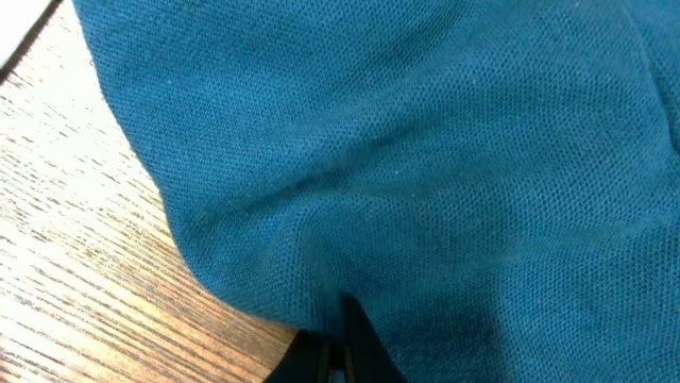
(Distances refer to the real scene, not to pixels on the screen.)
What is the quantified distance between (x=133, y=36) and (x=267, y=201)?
0.170 ft

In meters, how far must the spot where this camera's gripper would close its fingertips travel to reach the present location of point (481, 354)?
0.043

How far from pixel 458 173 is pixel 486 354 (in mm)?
52

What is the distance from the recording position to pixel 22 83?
85 millimetres

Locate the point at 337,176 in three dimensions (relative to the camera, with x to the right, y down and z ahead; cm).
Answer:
(-0.1, -0.4, 9.2)

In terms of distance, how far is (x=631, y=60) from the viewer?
88 mm

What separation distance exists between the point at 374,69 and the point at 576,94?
5.2 centimetres

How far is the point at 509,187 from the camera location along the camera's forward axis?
90 mm

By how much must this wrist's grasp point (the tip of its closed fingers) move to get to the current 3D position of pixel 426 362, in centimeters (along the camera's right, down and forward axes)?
(2.5, 1.4, 0.2)

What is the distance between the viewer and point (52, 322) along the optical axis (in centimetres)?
8.4

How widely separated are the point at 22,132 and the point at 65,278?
0.038 meters

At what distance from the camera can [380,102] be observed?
89 mm

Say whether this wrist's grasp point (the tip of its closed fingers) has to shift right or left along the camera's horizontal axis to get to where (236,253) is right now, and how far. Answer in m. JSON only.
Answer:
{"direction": "left", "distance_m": 0.026}

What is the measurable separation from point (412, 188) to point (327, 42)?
0.044 metres

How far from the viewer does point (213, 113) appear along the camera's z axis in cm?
9.0

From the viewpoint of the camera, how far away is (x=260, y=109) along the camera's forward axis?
0.091m

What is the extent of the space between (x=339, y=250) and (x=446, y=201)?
0.031 m

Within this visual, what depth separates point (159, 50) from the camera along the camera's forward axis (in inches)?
3.37

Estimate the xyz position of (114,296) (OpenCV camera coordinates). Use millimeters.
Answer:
(-58, 27, 88)

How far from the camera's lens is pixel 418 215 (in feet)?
0.297

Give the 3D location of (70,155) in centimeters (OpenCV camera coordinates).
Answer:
(-6.9, -0.9, 8.7)
